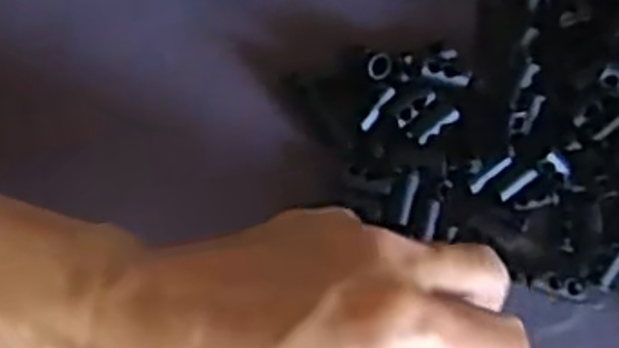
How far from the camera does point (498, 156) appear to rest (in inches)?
13.73

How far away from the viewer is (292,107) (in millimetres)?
356

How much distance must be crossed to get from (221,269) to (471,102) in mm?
122

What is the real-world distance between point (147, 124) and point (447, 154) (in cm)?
10.5

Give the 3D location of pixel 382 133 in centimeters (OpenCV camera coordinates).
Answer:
(2.5, -1.4, 34.7)

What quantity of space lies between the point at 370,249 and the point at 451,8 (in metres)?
0.13

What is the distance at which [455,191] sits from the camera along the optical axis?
0.35m

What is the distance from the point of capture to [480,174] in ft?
1.14

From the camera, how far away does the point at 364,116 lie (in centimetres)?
34.8

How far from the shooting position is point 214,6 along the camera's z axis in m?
0.37

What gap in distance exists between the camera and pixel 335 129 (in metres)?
0.35

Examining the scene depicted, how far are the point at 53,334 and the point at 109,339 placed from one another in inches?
0.56

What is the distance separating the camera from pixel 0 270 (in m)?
0.27

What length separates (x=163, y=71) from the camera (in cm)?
36.0

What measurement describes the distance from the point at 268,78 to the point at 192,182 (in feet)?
0.15

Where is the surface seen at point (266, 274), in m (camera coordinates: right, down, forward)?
(-0.011, 0.026, 0.271)

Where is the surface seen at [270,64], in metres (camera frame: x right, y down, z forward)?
(-0.014, -0.039, 0.360)

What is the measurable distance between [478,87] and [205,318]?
141mm
